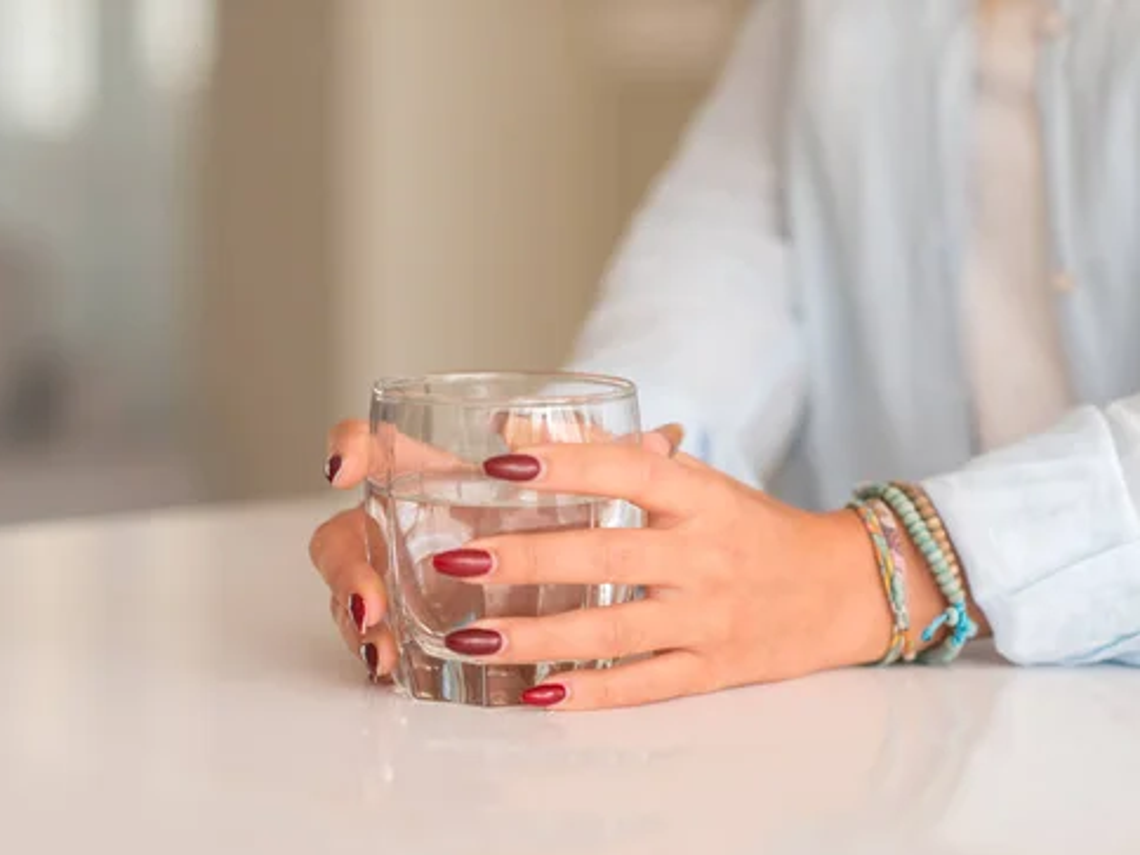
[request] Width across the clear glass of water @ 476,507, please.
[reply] 8.5 cm
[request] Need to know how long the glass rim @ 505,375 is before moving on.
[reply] 8.1 cm
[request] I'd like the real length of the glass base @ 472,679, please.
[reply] 6.5 cm
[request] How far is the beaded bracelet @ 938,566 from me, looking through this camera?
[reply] 89.3 cm
